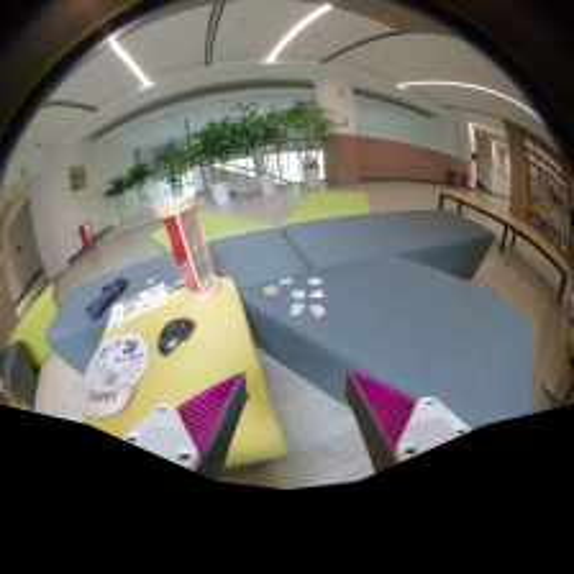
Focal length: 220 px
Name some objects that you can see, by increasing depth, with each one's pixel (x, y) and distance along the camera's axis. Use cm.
black computer mouse: [175, 331], 41.5 cm
blue-gray upholstered bench: [416, 329], 42.8 cm
red transparent display tower: [190, 252], 46.4 cm
blue-gray upholstered bench: [449, 242], 81.5 cm
lime green ottoman: [213, 226], 121.4 cm
lime green ottoman: [313, 206], 137.2 cm
green potted plant: [213, 144], 312.5 cm
green potted plant: [272, 129], 334.4 cm
green potted plant: [308, 121], 339.1 cm
green potted plant: [116, 188], 455.2 cm
green potted plant: [139, 175], 467.2 cm
green potted plant: [172, 160], 489.1 cm

